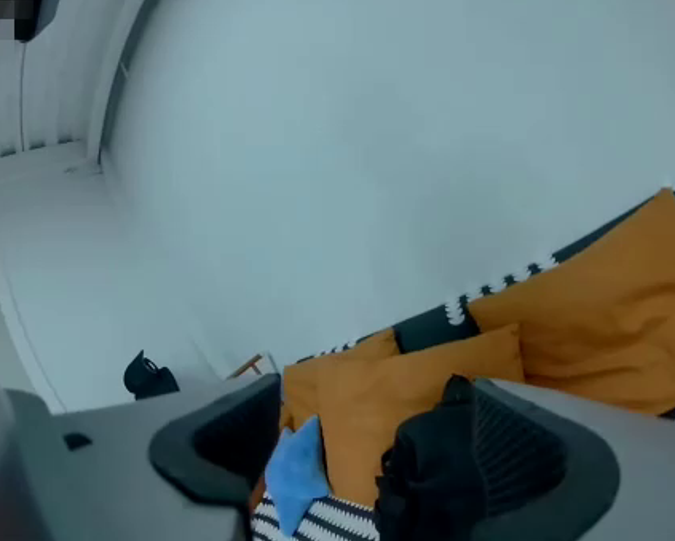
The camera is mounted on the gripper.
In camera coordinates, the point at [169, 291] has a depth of 149.1 cm.
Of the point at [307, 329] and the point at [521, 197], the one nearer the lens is the point at [521, 197].
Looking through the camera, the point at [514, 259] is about 49.4 cm away.
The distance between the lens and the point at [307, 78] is 58.0 cm.
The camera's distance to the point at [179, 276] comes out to 132.8 cm.
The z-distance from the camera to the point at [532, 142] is 38.7 cm.
